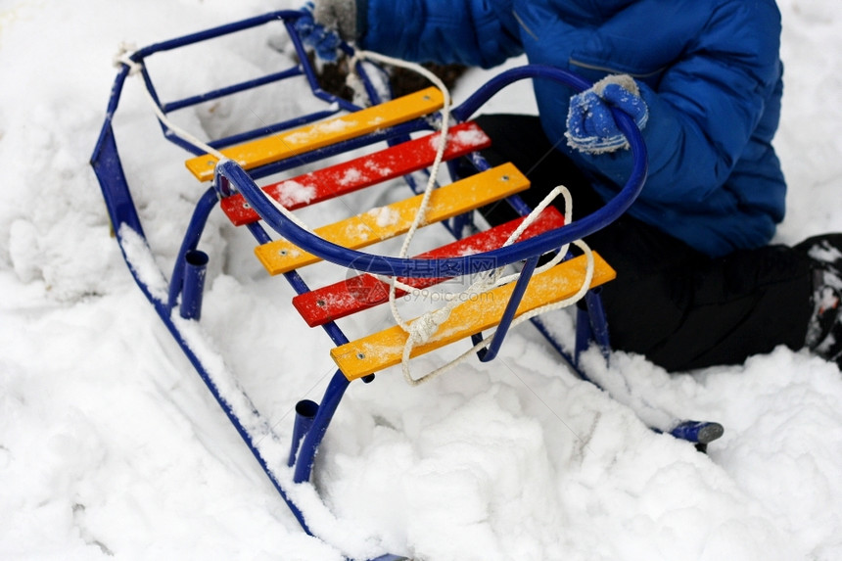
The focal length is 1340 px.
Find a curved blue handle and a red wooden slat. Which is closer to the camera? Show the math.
Curved blue handle: at (478, 258), depth ≈ 113.1 cm
Red wooden slat: at (379, 291), depth ≈ 131.5 cm
Depths: 113.1 < 131.5
Answer: curved blue handle
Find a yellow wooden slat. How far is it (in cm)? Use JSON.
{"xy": [467, 318], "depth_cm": 130.4}
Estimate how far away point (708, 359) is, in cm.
155.5
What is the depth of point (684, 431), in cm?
142.0
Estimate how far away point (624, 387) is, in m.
1.492
